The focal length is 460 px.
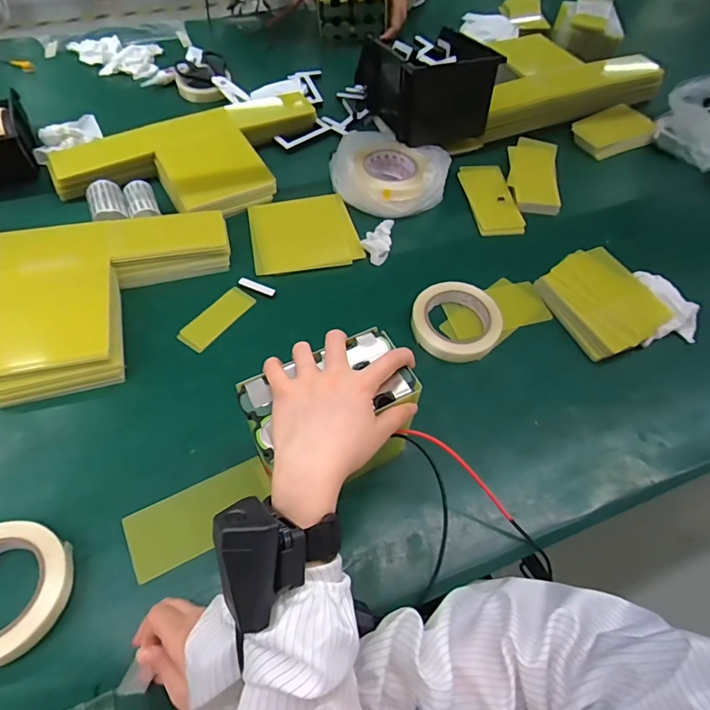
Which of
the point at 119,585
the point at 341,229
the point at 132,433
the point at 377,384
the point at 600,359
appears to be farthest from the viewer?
the point at 341,229

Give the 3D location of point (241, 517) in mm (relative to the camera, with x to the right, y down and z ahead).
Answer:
(-63, 90, 253)

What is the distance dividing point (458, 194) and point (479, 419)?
1.260 feet

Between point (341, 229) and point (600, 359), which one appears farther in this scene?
point (341, 229)

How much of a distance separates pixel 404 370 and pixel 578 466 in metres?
0.246

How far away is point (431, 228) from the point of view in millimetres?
698

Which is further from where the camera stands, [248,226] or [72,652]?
[248,226]

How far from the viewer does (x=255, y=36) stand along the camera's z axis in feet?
3.182

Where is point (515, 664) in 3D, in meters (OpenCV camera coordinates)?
(0.121, 0.233, 0.344)

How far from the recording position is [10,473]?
1.535 feet

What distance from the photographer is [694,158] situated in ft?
2.445

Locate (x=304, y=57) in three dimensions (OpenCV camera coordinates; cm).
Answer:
(-10.5, -62.3, 95.5)

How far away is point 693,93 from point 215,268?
0.835 metres

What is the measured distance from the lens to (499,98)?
99.8 centimetres

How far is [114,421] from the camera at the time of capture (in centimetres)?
50.8

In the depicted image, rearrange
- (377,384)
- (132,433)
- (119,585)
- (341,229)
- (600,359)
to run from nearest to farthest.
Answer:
1. (377,384)
2. (119,585)
3. (132,433)
4. (600,359)
5. (341,229)

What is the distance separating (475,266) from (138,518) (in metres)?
0.524

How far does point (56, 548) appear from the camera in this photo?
1.350 feet

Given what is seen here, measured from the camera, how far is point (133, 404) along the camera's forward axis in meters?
0.520

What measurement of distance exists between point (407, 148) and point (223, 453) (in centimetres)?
53.1

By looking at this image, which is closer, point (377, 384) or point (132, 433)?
point (377, 384)

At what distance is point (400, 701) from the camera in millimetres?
340

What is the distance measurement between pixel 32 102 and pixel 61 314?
57.8 cm
